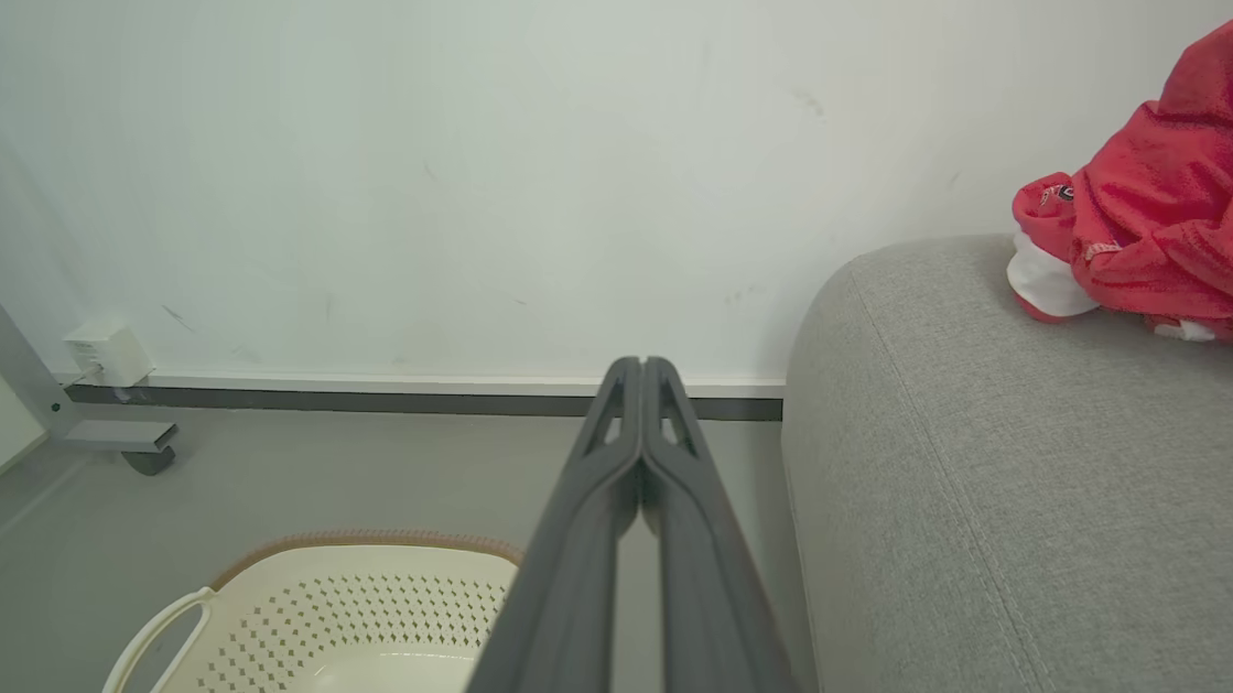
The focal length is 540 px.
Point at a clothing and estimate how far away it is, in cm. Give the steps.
Location: (1212, 186)
Opposite edges: (1179, 339), (1205, 37)
Size in pixels = sqrt((1205 - 1179)^2 + (339 - 37)^2) = 303 px
Actual size: about 15.1 cm
Depth = focal length * actual size / size in pixels = 540 * 15.1 / 303 = 26.9 cm
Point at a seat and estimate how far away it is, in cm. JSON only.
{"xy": [1047, 472], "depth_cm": 24.1}
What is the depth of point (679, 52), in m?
0.526
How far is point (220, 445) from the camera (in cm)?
80.0
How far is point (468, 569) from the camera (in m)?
0.467
